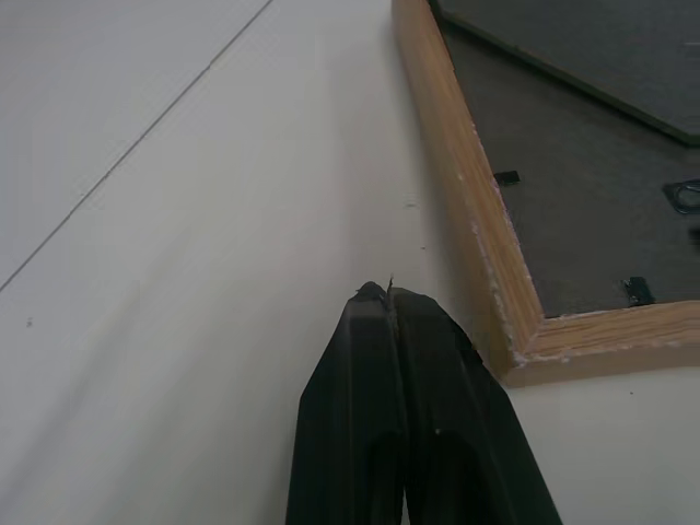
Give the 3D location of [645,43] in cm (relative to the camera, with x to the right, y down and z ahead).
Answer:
(9.1, -6.8, 13.1)

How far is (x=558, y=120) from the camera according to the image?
0.12m

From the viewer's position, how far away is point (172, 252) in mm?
141

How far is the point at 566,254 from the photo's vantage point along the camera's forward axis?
0.10 metres

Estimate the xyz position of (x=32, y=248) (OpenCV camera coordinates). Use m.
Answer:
(-0.110, -0.006, 0.150)

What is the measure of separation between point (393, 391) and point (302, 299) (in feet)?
0.22

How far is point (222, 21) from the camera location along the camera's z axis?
8.53 inches

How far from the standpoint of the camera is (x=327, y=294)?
0.13m

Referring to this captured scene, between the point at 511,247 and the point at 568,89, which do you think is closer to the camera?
the point at 511,247

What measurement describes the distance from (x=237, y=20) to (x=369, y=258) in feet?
0.53

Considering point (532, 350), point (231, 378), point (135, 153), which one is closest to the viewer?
point (532, 350)

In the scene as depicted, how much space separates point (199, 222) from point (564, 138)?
116 millimetres

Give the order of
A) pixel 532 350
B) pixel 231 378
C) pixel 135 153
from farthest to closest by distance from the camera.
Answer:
pixel 135 153 > pixel 231 378 > pixel 532 350

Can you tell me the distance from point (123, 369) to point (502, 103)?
0.13 m

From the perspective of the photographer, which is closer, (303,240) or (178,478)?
(178,478)

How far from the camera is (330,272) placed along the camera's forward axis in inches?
5.11

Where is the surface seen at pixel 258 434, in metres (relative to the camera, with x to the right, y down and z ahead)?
(-0.022, 0.042, 0.108)

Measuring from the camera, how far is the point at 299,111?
172 millimetres

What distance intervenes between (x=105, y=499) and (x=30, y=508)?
0.02 metres

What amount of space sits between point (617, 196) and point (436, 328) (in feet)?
0.22

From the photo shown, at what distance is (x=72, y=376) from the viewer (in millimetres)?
122

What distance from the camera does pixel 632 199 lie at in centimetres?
10.7
